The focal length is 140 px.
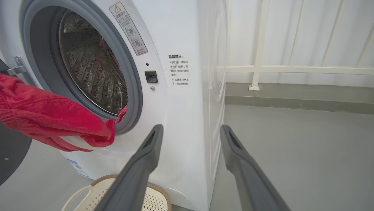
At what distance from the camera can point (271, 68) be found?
0.945m

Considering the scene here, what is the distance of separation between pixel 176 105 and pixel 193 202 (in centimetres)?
31.5

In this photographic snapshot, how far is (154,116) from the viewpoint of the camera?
0.305 metres

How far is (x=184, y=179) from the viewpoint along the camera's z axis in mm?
355

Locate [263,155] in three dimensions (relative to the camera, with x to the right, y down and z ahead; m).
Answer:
(0.347, 0.223, 0.621)

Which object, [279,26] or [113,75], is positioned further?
[279,26]

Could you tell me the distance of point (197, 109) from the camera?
0.241 metres

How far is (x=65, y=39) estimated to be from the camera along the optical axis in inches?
15.60

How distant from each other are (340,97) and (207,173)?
1121mm

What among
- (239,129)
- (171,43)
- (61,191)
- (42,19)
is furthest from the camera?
(239,129)

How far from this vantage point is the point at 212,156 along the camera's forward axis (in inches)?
15.19

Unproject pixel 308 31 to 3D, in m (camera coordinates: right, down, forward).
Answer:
(0.752, -0.445, 0.833)

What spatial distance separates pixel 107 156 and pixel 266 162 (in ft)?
1.979

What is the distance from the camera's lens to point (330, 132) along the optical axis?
0.691m

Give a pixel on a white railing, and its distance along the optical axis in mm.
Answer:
(292,68), 911 mm

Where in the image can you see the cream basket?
[96, 193]

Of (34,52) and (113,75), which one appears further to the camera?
(113,75)

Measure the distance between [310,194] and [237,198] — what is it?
24.9 cm

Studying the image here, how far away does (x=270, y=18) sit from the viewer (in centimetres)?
86.3
